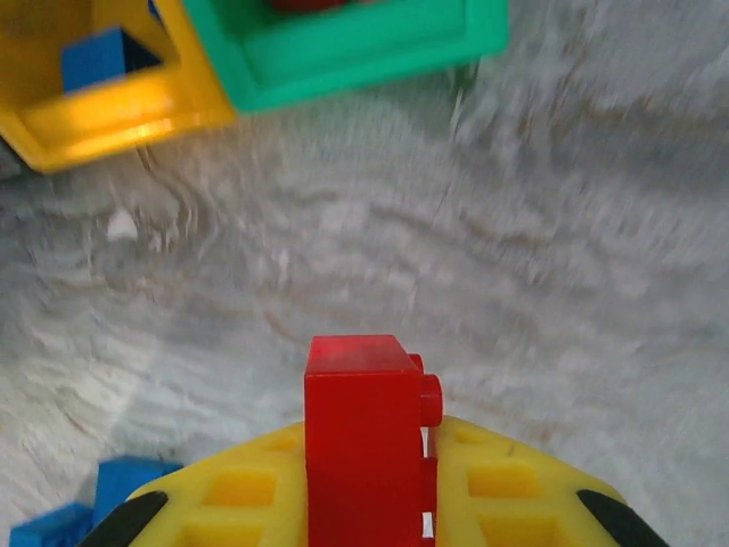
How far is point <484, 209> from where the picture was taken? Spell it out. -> Twenty centimetres.
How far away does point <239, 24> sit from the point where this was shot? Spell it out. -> Nineteen centimetres.
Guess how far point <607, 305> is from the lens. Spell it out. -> Eighteen centimetres.
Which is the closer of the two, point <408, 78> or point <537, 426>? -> Point <537, 426>.
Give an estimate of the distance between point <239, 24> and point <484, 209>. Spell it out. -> Thirteen centimetres.
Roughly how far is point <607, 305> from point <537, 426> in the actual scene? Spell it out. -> Six centimetres.
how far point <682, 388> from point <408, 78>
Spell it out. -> Eighteen centimetres.
